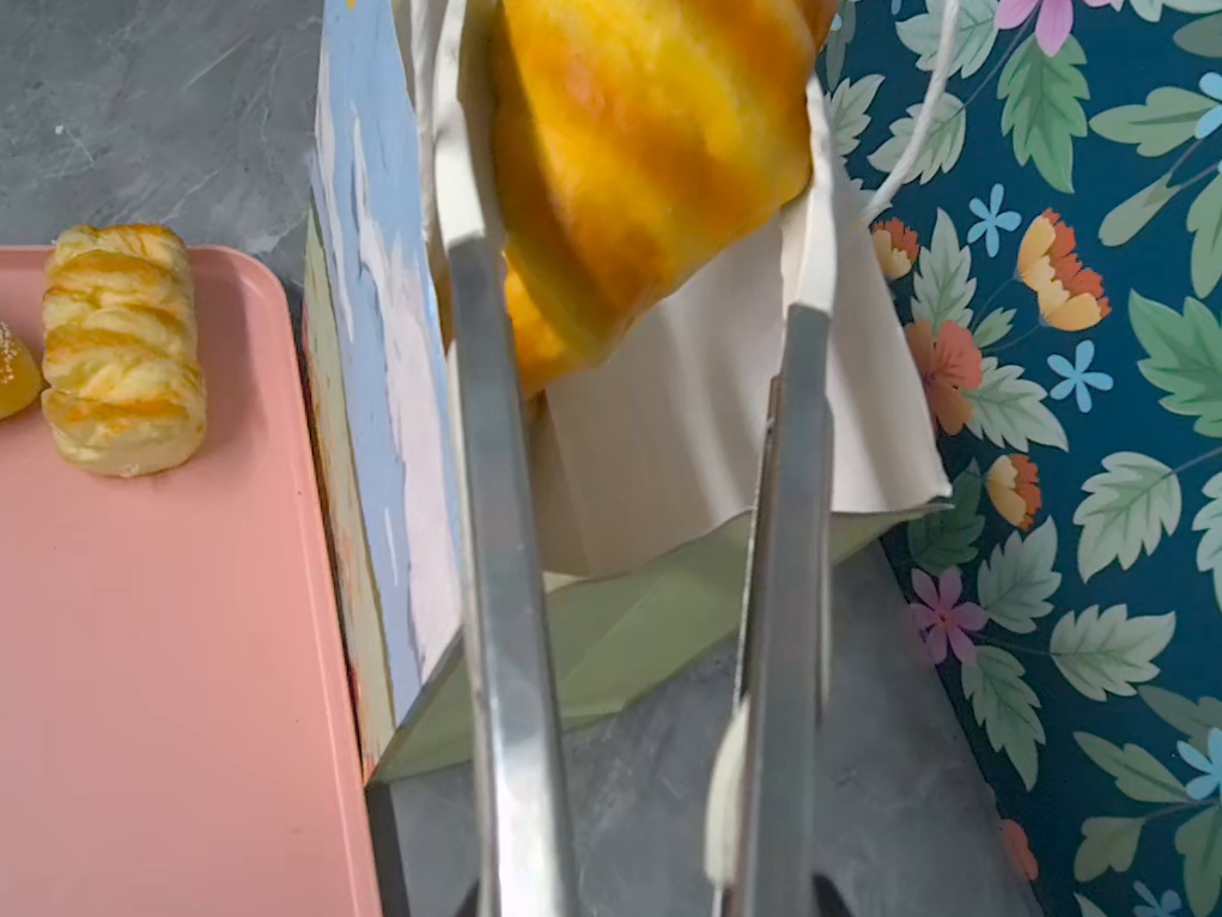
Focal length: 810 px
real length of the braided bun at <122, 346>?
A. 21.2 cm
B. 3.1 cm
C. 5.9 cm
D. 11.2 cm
D
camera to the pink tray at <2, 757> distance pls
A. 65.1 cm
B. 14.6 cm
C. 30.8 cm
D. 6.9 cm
C
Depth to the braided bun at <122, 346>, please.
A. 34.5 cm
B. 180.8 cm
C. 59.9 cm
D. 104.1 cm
A
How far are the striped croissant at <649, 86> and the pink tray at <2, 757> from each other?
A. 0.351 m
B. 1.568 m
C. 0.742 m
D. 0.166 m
A
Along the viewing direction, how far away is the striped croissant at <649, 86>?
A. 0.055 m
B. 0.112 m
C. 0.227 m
B
